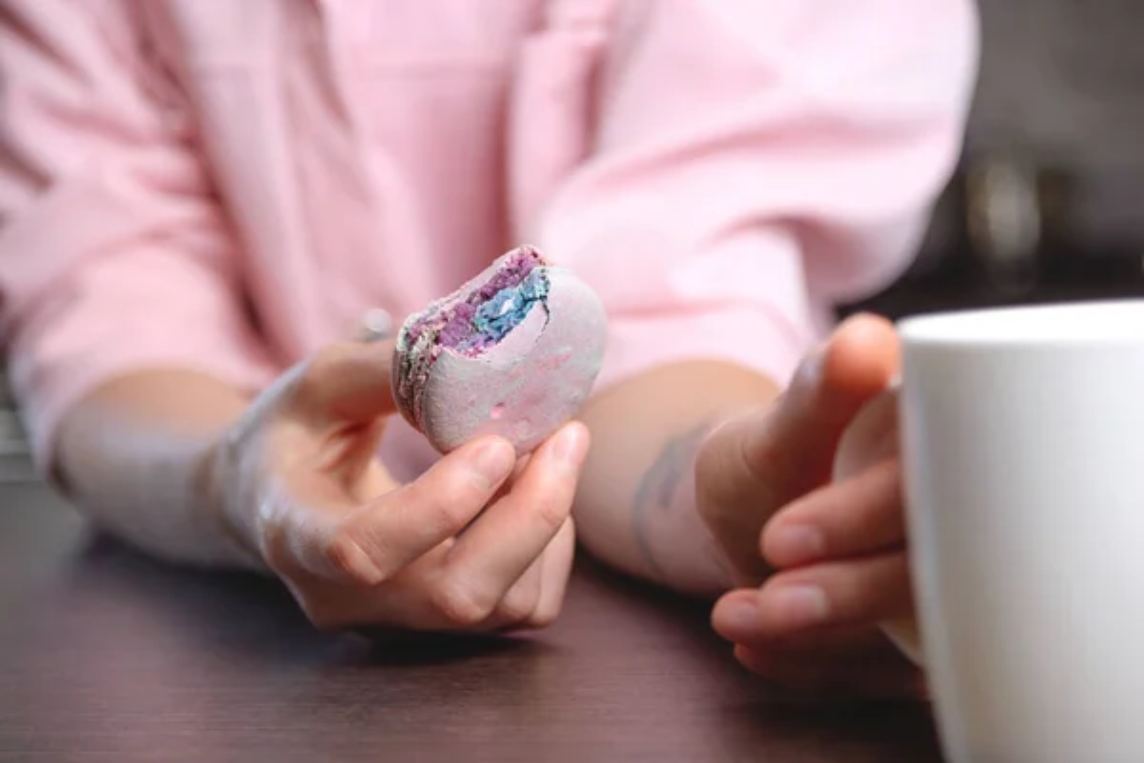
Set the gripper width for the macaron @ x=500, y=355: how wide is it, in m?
0.047 m
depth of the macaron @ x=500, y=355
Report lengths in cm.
43.2 cm
